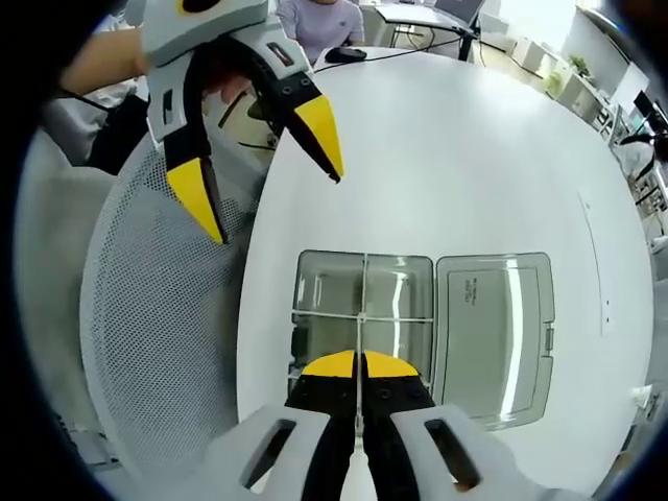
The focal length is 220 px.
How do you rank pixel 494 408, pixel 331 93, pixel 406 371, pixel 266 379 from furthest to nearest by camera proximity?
1. pixel 331 93
2. pixel 266 379
3. pixel 494 408
4. pixel 406 371

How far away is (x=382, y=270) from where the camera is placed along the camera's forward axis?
225 mm

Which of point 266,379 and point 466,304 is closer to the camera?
point 466,304

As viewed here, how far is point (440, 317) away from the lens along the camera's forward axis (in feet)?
0.584

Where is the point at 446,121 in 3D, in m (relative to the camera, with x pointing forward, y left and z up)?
(0.300, -0.161, 0.226)

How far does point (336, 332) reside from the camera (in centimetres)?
21.0

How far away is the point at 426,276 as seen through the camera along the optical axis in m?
0.185

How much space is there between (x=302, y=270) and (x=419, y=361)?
0.136m

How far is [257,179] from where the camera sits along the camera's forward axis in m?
0.275

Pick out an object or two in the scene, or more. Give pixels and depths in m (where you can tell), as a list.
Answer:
- round white table (470, 157): 0.274 m
- mouse (342, 52)
- thin clear divider (360, 287)
- clear plastic compartment box (324, 297)
- grey mesh chair (157, 344)

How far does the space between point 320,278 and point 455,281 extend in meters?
0.134

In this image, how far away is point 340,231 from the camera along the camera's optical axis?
24.5 centimetres

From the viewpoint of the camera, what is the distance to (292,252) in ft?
0.787

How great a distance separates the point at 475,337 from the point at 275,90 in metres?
0.233

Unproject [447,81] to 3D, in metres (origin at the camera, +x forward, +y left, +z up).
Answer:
(0.349, -0.218, 0.392)

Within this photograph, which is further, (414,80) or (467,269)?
(414,80)

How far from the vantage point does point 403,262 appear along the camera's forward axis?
7.36 inches

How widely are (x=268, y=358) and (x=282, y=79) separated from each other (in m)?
0.244
